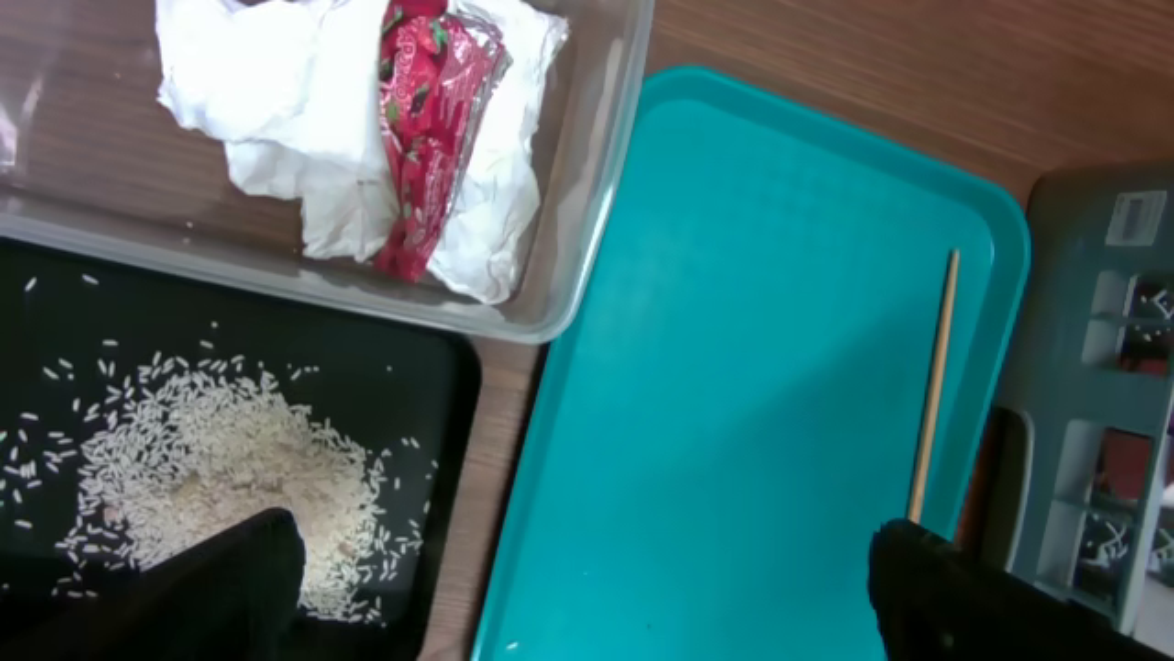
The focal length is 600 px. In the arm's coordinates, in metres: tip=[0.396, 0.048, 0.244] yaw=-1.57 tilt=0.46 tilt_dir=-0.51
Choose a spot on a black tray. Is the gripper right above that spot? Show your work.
Black tray: at (422, 384)
Where the gripper would land: (481, 368)
Gap right in the picture ≈ -0.032 m
Gap up in the picture ≈ -0.008 m
Picture right, in the arm's axes = (cos(yaw), sin(yaw)) = (cos(-1.57), sin(-1.57)) = (0.001, -1.000)
Picture up, in the arm's axes = (-sin(yaw), cos(yaw)) = (1.000, 0.001)
Move = gap right × picture right + gap up × picture up = -0.032 × (0.001, -1.000) + (-0.008) × (1.000, 0.001) = (-0.008, 0.032) m
Goal = tip + move = (0.396, 0.048) + (-0.008, 0.032) = (0.388, 0.080) m
Distance to move = √((-0.008)² + 0.032²) = 0.033 m
Lined up (within 0.02 m)? 0.033 ≥ 0.02, so no
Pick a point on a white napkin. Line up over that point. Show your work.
White napkin: at (276, 111)
Where the gripper would land: (481, 368)
Gap right in the picture ≈ -0.101 m
Gap up in the picture ≈ 0.129 m
Picture right, in the arm's axes = (cos(yaw), sin(yaw)) = (cos(-1.57), sin(-1.57)) = (0.001, -1.000)
Picture up, in the arm's axes = (-sin(yaw), cos(yaw)) = (1.000, 0.001)
Move = gap right × picture right + gap up × picture up = -0.101 × (0.001, -1.000) + 0.129 × (1.000, 0.001) = (0.129, 0.101) m
Goal = tip + move = (0.396, 0.048) + (0.129, 0.101) = (0.525, 0.149) m
Distance to move = √(0.129² + 0.101²) = 0.164 m
Lined up before moving (within 0.02 m)? 0.164 ≥ 0.02, so no
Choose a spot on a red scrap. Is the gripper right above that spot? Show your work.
Red scrap: at (426, 127)
Where the gripper would land: (481, 368)
Gap right in the picture ≈ -0.029 m
Gap up in the picture ≈ 0.121 m
Picture right, in the arm's axes = (cos(yaw), sin(yaw)) = (cos(-1.57), sin(-1.57)) = (0.001, -1.000)
Picture up, in the arm's axes = (-sin(yaw), cos(yaw)) = (1.000, 0.001)
Move = gap right × picture right + gap up × picture up = -0.029 × (0.001, -1.000) + 0.121 × (1.000, 0.001) = (0.121, 0.029) m
Goal = tip + move = (0.396, 0.048) + (0.121, 0.029) = (0.517, 0.077) m
Distance to move = √(0.121² + 0.029²) = 0.124 m
Lined up (within 0.02 m)? 0.124 ≥ 0.02, so no
